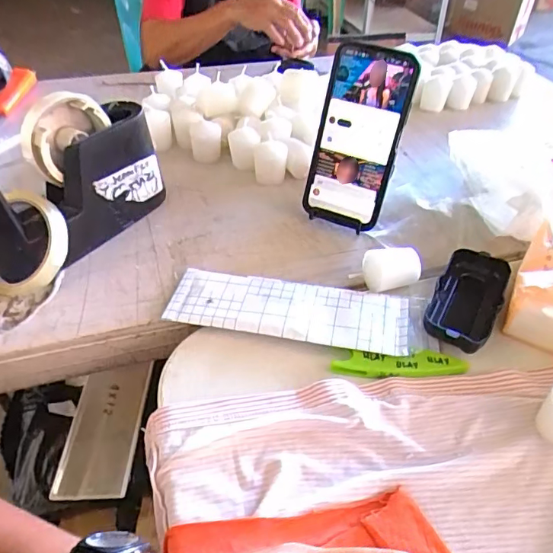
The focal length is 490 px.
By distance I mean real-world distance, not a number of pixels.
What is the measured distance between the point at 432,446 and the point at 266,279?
0.644ft

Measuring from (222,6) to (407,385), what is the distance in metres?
0.81

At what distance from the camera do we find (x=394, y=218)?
1.733 feet

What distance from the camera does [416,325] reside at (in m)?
0.40

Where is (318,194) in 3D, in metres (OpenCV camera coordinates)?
(0.043, -0.084, 0.503)

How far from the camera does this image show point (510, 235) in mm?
488

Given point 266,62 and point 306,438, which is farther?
point 266,62

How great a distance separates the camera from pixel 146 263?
0.46 m

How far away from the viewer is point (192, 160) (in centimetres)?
60.6

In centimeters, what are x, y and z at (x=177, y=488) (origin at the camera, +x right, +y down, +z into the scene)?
(-6.3, 13.6, 31.4)

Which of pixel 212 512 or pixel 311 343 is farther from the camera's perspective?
pixel 311 343

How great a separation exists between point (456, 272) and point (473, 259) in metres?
0.02

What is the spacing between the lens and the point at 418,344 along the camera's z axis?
1.273ft

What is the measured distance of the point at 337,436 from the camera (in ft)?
1.11

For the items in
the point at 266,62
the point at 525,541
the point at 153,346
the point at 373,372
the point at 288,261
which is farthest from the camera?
the point at 266,62

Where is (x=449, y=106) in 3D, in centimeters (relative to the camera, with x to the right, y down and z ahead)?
(26.2, -25.8, 74.1)

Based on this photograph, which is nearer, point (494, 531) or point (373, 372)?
point (494, 531)

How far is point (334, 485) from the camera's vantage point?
31.8cm

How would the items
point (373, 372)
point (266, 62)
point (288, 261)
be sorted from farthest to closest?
point (266, 62)
point (288, 261)
point (373, 372)

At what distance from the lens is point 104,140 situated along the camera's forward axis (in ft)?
1.47

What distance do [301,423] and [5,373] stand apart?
0.25 metres

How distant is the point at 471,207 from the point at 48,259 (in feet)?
1.42
